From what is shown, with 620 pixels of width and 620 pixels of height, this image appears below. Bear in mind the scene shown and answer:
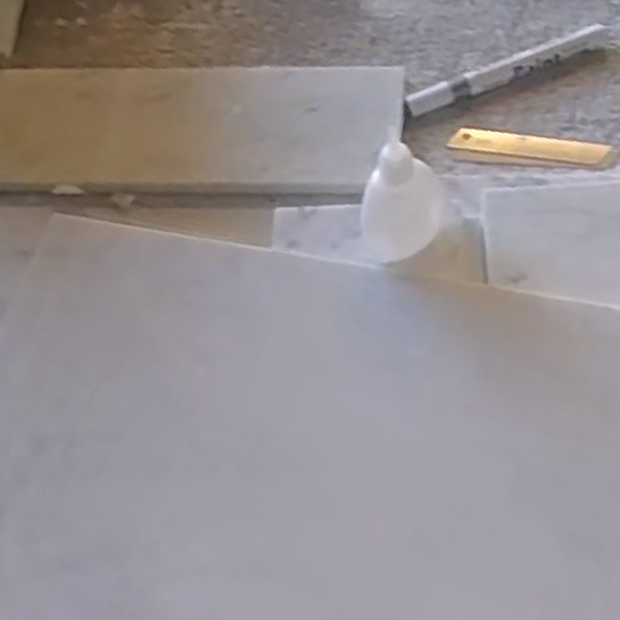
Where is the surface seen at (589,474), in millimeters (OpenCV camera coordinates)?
(125, 73, 378)

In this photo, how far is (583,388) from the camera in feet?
1.287

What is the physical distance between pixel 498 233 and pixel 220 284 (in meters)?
0.147

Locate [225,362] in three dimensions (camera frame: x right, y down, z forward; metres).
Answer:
(-0.040, 0.025, 0.425)

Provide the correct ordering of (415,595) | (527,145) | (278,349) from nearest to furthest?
1. (415,595)
2. (278,349)
3. (527,145)

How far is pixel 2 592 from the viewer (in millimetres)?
401

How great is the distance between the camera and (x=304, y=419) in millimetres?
407

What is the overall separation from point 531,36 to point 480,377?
284 millimetres

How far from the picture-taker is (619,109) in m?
0.535

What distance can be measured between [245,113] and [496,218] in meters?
0.195

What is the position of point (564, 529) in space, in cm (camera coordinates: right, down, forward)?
(11.1, 9.5, 37.2)

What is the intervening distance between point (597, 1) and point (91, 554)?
47.1 centimetres

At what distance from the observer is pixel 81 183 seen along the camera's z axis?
1.800ft

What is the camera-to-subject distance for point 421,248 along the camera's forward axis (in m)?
0.444

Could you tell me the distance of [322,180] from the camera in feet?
1.747

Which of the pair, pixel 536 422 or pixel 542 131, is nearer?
pixel 536 422

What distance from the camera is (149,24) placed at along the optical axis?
622mm

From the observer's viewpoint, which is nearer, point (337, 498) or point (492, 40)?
point (337, 498)

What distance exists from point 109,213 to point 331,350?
7.98 inches

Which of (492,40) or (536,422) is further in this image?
(492,40)

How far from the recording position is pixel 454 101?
1.802 feet

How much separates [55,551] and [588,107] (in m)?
0.399

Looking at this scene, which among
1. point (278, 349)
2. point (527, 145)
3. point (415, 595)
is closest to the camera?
point (415, 595)
